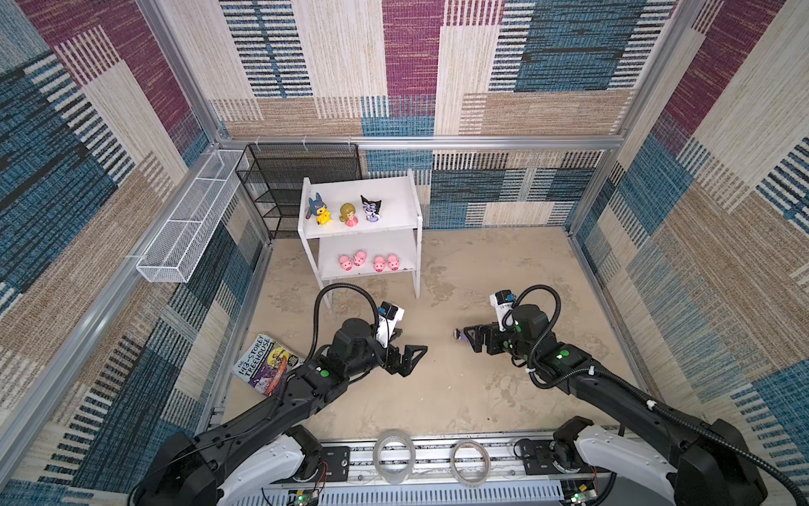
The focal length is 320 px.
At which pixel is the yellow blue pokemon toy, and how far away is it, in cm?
(317, 208), 75.0 cm
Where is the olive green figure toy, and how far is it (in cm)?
(347, 210), 75.2 cm
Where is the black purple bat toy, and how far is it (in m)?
(371, 208), 0.746 m
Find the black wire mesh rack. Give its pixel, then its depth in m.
(274, 174), 1.064 m
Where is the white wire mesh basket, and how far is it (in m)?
(172, 254), 0.717 m
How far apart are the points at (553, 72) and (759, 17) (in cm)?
36.6
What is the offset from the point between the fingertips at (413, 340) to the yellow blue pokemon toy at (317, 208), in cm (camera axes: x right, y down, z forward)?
-22.4, -31.5, -2.9
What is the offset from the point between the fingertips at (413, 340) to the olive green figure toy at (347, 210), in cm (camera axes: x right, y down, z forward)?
-15.5, -31.2, -2.7
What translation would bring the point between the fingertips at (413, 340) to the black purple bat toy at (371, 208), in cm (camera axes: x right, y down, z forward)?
-9.8, -31.5, -3.3
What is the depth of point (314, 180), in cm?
89.0
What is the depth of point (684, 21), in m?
0.732
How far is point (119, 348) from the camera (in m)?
0.630
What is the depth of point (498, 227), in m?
1.269
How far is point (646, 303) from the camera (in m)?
0.899
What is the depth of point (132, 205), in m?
0.667
